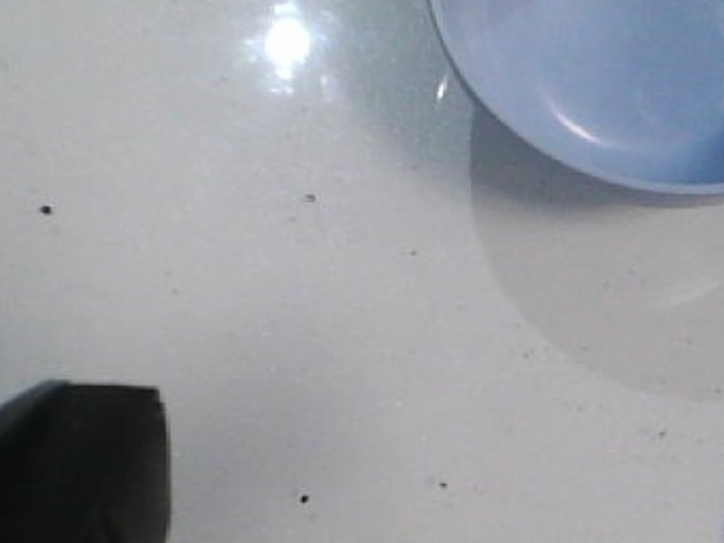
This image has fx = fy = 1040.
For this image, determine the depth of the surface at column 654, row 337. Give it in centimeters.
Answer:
It's 29.7 cm away.
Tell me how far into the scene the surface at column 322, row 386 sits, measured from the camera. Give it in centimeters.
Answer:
I'd say 30.1 cm.
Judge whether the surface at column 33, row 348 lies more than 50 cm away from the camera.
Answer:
no
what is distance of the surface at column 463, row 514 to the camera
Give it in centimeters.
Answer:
Estimated at 28.7 cm.
